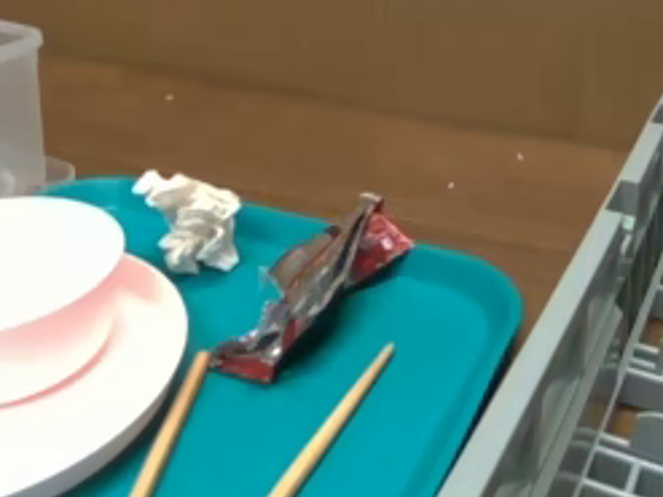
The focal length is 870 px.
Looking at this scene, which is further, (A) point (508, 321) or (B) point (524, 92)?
(B) point (524, 92)

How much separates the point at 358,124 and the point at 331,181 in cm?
9.7

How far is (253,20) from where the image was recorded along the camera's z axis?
705mm

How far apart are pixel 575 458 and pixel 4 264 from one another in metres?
0.272

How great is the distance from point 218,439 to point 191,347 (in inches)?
2.54

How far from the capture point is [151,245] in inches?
19.83

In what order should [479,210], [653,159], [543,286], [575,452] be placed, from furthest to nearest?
[479,210]
[543,286]
[653,159]
[575,452]

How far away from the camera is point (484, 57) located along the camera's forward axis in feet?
2.045

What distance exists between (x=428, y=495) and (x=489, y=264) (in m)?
0.153

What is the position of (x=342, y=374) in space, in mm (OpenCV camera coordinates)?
(6, 56, 403)

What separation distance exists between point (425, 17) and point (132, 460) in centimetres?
39.7

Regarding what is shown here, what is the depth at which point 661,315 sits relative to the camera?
0.429m

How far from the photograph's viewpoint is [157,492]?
13.73 inches

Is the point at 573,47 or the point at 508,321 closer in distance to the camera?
the point at 508,321

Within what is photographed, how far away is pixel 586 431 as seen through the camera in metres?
0.317

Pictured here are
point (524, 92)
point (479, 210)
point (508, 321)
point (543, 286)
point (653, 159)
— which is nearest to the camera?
point (653, 159)

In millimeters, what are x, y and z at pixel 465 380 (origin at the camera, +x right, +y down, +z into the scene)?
(61, 58, 394)

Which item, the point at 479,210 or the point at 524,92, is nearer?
the point at 479,210

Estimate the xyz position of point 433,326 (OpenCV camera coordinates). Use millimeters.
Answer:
(51, 37, 432)

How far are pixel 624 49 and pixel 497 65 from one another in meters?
0.092

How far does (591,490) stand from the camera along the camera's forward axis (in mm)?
320

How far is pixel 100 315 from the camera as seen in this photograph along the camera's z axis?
39.3 centimetres

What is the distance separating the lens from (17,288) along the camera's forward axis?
0.409 metres
